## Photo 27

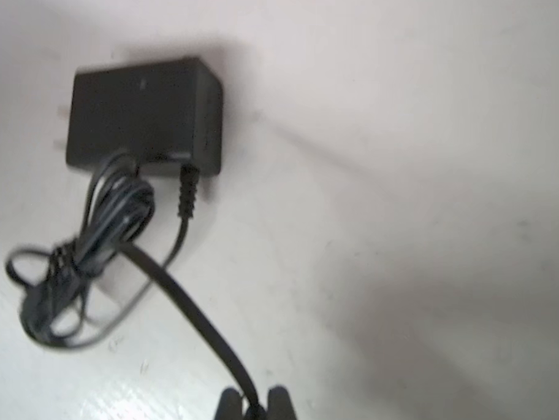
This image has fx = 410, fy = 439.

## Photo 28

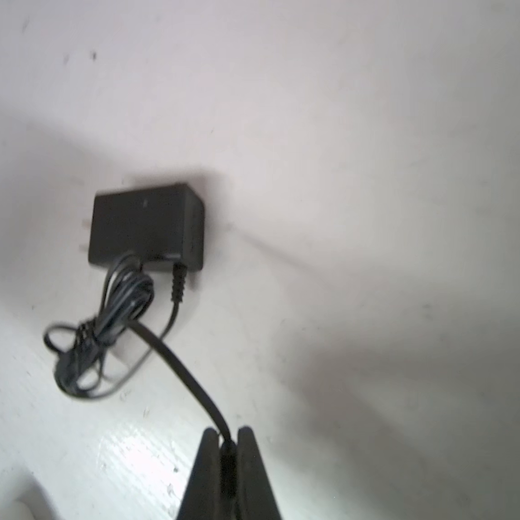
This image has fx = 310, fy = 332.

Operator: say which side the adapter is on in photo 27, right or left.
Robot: left
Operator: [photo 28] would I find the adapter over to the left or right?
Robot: left
